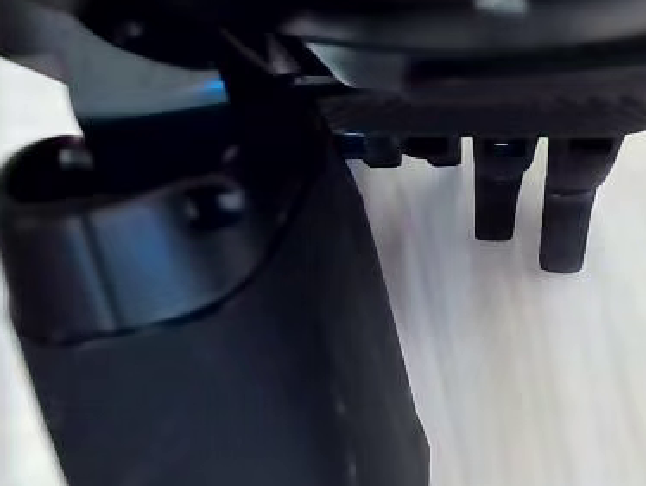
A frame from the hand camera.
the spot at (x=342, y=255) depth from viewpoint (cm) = 6.7
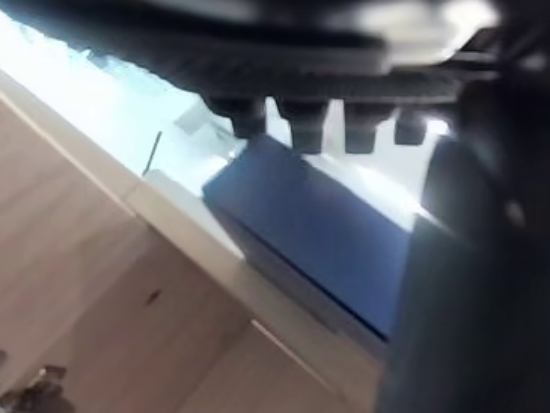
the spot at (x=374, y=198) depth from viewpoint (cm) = 14.3
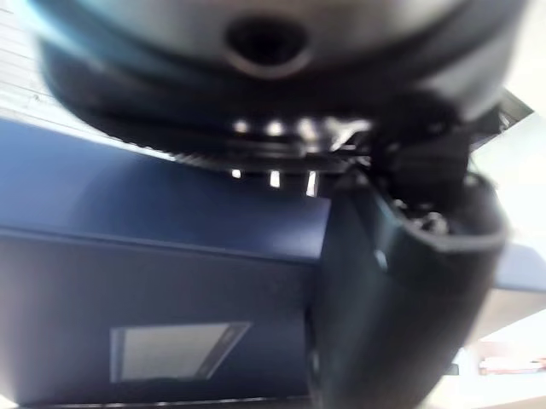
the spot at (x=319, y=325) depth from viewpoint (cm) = 7.0
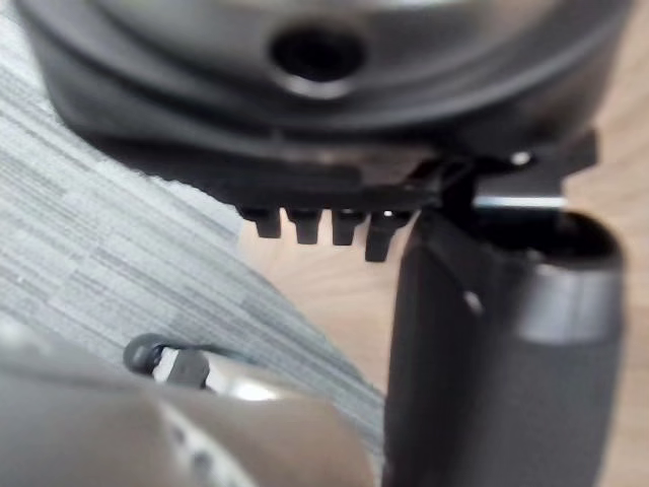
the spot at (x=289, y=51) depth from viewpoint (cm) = 3.8
